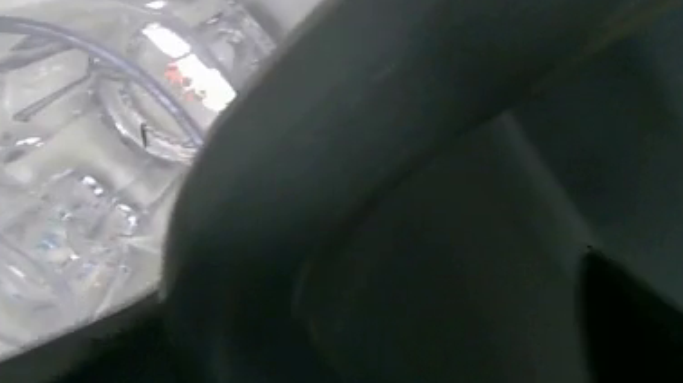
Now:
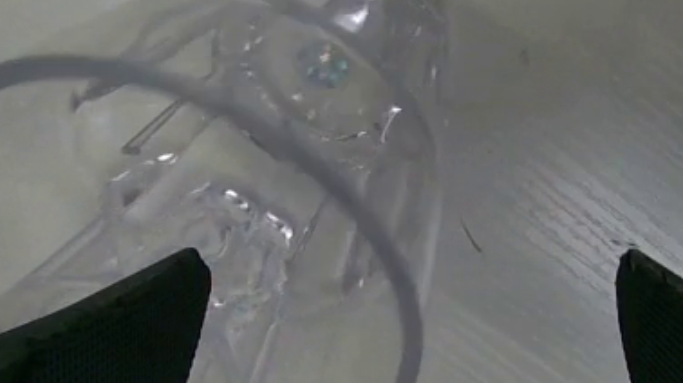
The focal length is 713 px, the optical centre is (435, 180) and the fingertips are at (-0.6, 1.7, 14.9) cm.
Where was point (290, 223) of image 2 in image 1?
[136, 210]
